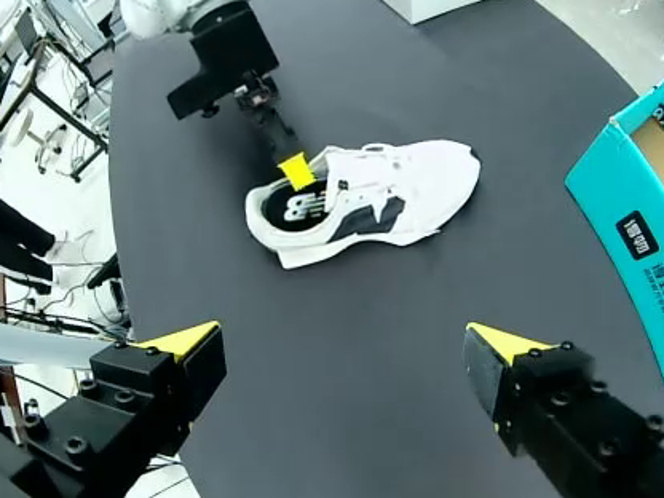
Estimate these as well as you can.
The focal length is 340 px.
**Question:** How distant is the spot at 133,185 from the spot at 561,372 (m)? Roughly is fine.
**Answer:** ~0.67 m

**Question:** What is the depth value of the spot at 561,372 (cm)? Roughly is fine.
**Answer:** ~7 cm

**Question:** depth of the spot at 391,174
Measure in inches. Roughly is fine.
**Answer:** ~14 in

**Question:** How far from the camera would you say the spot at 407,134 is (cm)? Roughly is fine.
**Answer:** ~45 cm

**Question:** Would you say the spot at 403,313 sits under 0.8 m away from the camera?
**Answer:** yes

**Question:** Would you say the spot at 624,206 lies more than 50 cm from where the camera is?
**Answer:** no

